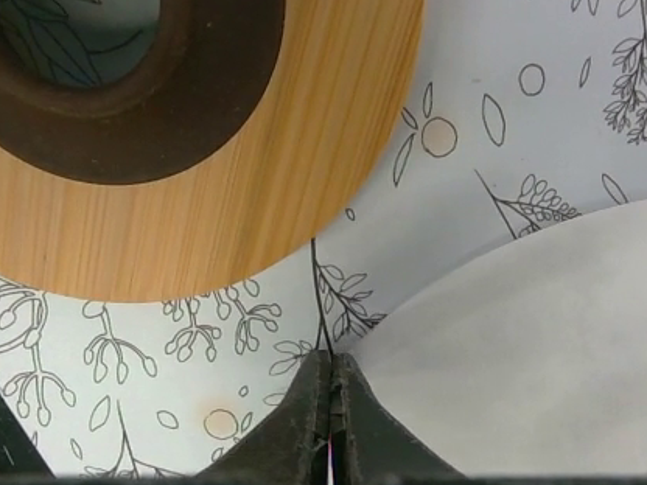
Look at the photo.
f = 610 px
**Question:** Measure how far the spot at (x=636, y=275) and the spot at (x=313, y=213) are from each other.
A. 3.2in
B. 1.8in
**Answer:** A.

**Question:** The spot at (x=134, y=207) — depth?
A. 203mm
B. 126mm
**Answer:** B.

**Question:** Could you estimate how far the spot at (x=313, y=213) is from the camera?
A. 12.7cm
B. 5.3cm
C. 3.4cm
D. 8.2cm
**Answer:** A.

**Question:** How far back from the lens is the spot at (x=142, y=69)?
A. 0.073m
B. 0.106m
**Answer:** B.

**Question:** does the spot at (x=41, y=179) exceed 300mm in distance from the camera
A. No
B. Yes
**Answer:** A.

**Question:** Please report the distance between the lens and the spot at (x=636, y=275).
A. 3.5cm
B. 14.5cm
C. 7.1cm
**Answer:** B.

